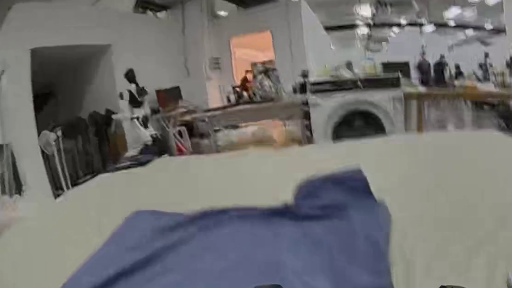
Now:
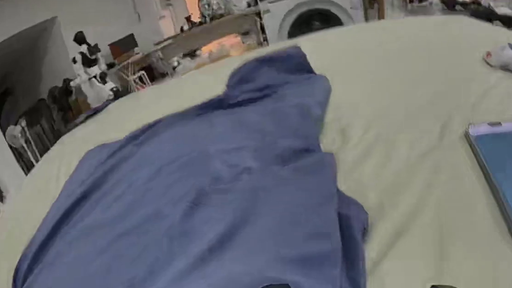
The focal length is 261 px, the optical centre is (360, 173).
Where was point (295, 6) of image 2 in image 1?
[341, 104]
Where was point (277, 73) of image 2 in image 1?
[343, 195]
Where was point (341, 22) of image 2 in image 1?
[383, 126]
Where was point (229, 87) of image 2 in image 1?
[297, 199]
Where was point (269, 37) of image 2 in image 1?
[314, 133]
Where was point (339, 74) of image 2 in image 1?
[394, 201]
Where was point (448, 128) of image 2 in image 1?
[493, 273]
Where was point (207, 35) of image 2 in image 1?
[254, 114]
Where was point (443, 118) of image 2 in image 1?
[489, 263]
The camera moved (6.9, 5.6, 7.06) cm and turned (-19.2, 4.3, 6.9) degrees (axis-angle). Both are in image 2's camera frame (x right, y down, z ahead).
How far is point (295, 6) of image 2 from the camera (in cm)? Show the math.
Match in image 1: (341, 104)
Lens distortion: too large to triangulate
Depth ≈ 126.0 cm
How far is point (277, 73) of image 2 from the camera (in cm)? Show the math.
Match in image 1: (343, 195)
Lens distortion: too large to triangulate
Depth ≈ 44.0 cm
